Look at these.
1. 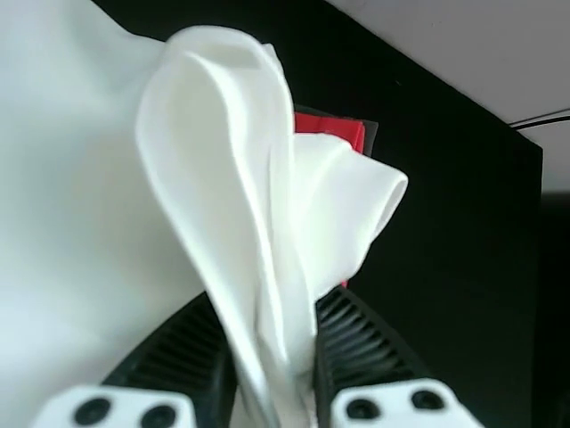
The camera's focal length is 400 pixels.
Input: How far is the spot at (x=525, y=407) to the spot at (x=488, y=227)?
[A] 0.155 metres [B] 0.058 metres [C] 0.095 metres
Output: A
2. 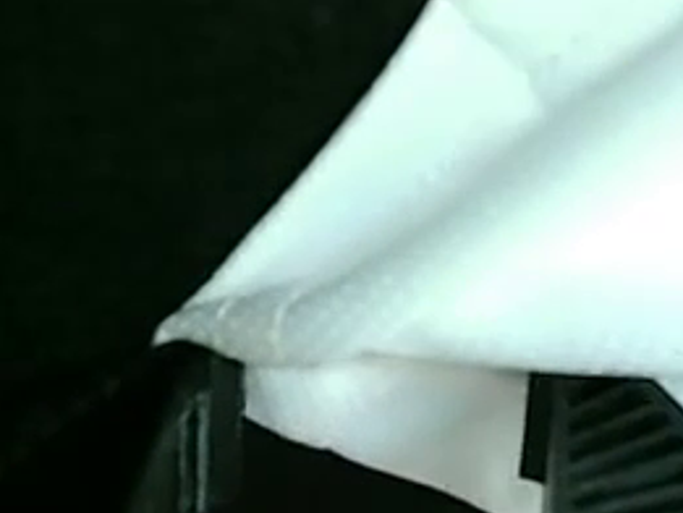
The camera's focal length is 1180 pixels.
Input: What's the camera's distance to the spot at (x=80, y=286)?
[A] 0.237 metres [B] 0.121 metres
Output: B
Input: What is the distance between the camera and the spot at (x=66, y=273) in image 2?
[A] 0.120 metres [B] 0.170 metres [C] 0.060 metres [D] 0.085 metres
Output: A
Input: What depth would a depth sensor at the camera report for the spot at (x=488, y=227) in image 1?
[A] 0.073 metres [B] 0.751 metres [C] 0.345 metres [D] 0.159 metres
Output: C
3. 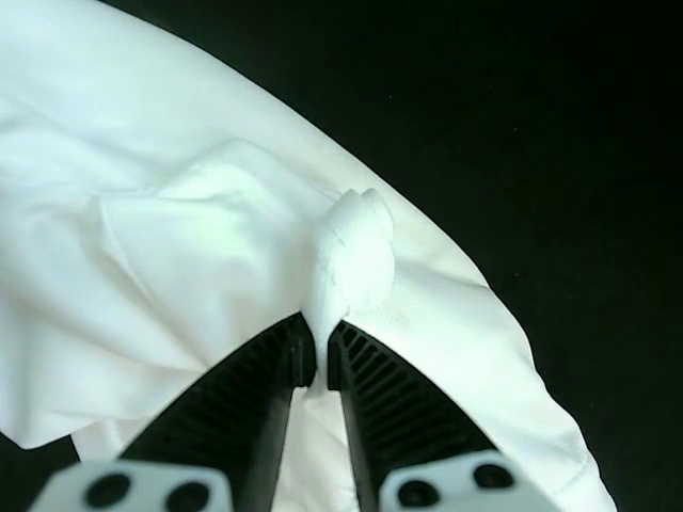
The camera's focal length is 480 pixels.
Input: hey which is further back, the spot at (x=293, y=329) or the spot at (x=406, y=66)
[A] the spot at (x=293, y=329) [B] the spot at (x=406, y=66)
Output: B
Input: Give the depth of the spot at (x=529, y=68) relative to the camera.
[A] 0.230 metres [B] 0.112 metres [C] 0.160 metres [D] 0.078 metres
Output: C
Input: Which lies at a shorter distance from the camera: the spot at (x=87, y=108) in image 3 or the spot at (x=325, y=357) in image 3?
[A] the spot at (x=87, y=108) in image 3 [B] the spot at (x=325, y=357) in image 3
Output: B
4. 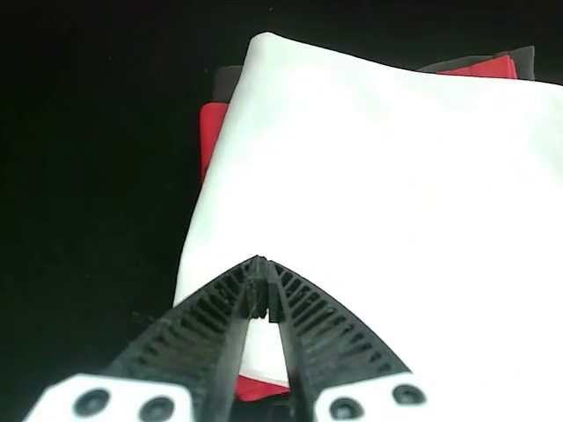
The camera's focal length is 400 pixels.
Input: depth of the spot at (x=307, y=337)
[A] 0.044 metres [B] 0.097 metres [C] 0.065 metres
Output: B
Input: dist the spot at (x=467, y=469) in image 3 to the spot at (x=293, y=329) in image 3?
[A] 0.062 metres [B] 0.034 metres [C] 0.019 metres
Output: A
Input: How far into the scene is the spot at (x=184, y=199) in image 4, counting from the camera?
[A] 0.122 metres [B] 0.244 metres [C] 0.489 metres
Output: B
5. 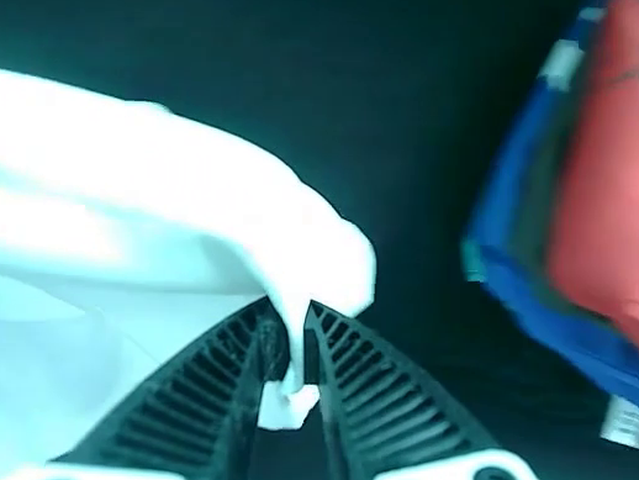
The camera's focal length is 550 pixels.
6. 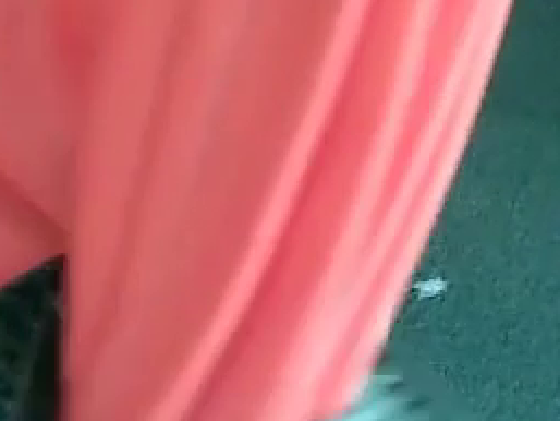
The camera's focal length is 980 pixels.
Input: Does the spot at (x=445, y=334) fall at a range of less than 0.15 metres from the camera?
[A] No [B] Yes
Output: A
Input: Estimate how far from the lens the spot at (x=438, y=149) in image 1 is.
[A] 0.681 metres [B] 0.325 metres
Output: B
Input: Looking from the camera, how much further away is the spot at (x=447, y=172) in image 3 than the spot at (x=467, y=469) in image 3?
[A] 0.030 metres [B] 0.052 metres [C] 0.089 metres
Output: C
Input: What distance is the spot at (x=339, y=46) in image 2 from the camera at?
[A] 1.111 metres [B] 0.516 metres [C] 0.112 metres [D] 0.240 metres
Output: C
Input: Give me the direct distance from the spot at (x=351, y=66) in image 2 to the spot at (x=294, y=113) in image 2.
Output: 0.007 metres
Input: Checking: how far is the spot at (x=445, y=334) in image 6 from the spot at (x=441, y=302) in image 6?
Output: 0.008 metres
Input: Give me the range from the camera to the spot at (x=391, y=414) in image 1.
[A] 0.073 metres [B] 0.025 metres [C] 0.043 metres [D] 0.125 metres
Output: A
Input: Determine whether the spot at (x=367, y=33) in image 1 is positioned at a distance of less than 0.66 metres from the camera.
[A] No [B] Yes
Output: B
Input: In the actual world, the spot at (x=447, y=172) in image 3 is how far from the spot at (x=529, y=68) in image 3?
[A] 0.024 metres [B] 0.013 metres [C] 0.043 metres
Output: C
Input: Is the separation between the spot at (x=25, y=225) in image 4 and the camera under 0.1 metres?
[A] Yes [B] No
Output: B
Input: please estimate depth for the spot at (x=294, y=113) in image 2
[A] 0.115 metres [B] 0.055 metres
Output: A
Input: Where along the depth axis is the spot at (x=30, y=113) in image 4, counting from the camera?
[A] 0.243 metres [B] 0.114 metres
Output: A
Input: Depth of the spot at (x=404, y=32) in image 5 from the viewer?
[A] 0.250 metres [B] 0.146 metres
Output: A
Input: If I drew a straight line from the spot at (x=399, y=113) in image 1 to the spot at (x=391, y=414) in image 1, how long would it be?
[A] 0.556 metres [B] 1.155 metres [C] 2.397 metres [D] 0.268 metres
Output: D
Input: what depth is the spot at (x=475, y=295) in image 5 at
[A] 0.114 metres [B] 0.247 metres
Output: B
